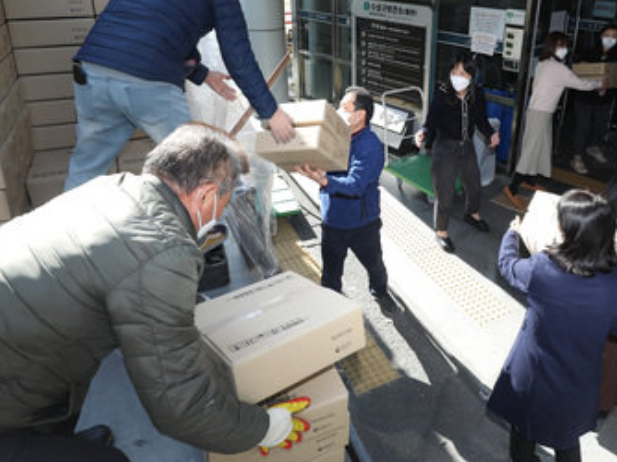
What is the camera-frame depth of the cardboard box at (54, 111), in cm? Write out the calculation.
Edges: (29, 114), (75, 110)
Real span across the view ≈ 36.6 cm
Span in the image = √((75 − 29)² + (114 − 110)²) = 46 px
Focal length ≈ 540 px
Distance = focal length × real span / span in the image = 540 × 36.6 / 46 = 429.7 cm
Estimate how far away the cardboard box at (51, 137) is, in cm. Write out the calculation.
Edges: (31, 139), (76, 135)
Real span across the view ≈ 35.7 cm
Span in the image = √((76 − 31)² + (139 − 135)²) = 45 px
Distance = focal length × real span / span in the image = 540 × 35.7 / 45 = 428.4 cm
